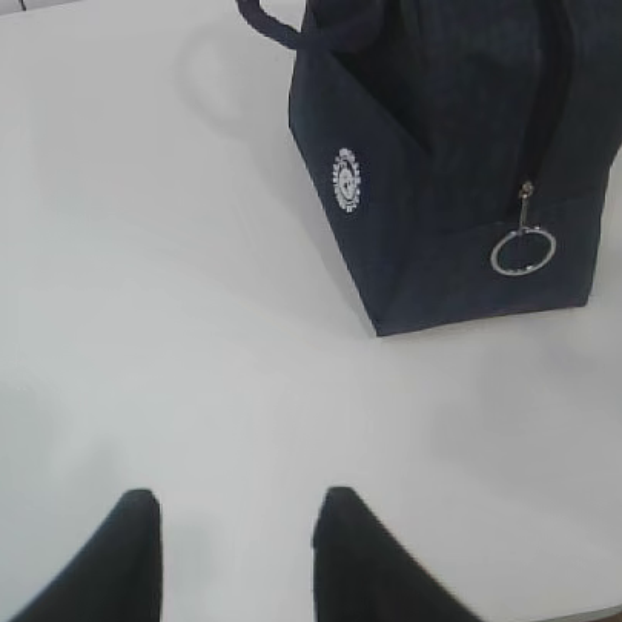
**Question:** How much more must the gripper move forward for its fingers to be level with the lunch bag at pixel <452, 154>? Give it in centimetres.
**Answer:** Approx. 24.0 centimetres.

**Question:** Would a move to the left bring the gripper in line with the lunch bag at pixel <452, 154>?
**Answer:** nope

